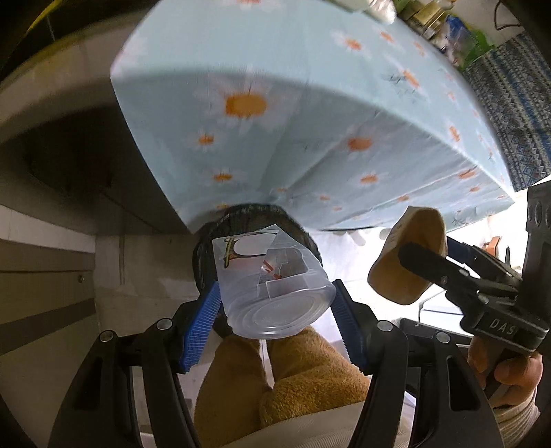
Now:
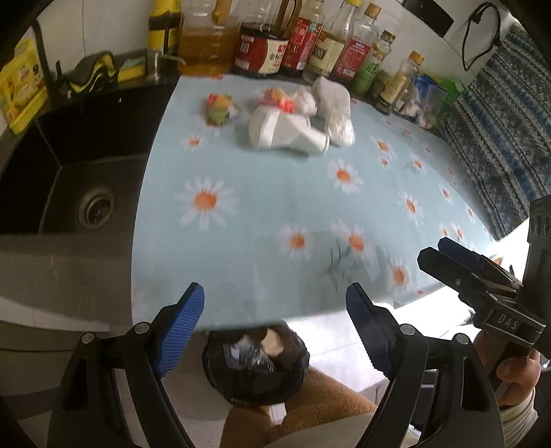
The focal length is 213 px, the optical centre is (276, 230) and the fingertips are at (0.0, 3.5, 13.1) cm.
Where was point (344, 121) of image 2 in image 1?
[387, 3]
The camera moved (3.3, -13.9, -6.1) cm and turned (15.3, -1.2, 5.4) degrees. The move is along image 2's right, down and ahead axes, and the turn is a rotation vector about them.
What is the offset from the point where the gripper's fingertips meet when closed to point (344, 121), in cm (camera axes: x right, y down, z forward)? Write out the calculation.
Same point in image 1: (387, 3)
Lens distortion: too large to triangulate
Depth by eye: about 27.3 cm
Right of the camera: about 9.9 cm
Down from the camera: about -16.0 cm
Offset = (right, down, depth) - fingertips = (9.9, -16.0, 27.3) - (0.0, 3.5, 13.1) = (9.9, -19.5, 14.2) cm
Between the fingers? no
